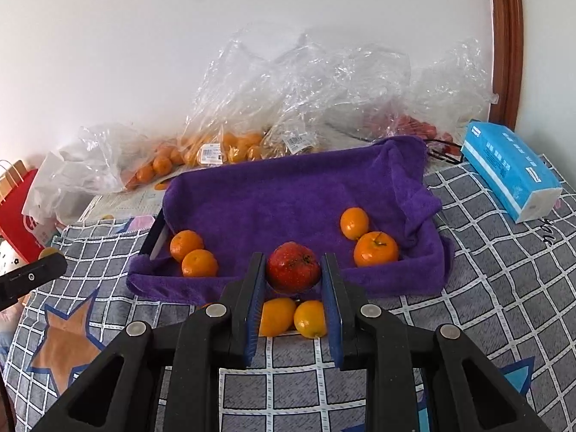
Q: A card covers exactly one half of the image, left or right. Which half must it be if the blue tissue pack is hidden?
A: right
Q: To make 'the red tomato-like fruit @ [294, 270] is ___ the camera than the blue tissue pack' false, which would you put in the blank, closer to or farther from?
A: farther from
Q: Should a person facing the camera turn left to look at the blue tissue pack?
A: yes
Q: If the image is revealed gradually from the bottom up, which of the red tomato-like fruit @ [294, 270] or the blue tissue pack appears last?
A: the blue tissue pack
